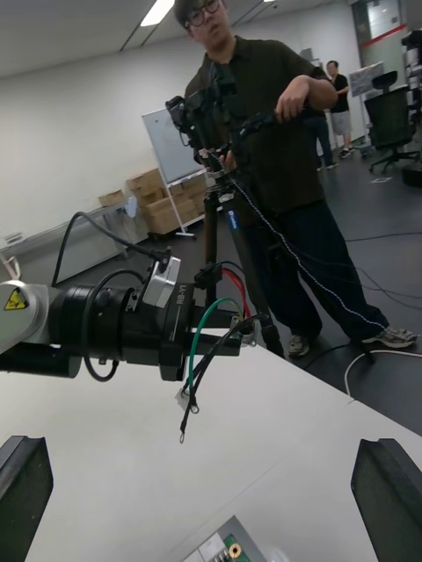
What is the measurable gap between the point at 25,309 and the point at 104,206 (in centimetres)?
469.3

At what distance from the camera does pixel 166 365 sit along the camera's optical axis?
1.155 ft

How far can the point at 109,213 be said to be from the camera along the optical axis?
15.936ft

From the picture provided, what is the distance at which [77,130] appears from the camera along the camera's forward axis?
4.608 metres

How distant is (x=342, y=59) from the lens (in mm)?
5604

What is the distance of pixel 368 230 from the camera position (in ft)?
9.986

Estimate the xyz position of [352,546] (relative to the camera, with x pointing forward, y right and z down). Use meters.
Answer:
(0.360, 0.155, 0.279)

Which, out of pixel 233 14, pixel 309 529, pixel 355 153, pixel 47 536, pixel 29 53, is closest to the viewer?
pixel 309 529

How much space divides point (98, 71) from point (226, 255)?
3.209m

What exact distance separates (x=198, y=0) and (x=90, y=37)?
4081mm

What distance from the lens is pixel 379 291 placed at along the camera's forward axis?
214.2 cm

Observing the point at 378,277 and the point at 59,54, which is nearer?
the point at 378,277

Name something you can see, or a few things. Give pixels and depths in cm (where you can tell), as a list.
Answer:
- board (223,548): 26.1 cm
- harness (208,349)

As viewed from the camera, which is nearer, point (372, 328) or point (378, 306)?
point (372, 328)

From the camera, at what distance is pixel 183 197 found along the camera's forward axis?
4878 millimetres

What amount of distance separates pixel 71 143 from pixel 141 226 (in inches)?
56.52

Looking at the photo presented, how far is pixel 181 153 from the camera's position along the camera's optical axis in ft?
15.240

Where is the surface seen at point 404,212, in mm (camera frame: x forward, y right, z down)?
(3151, 1826, -644)
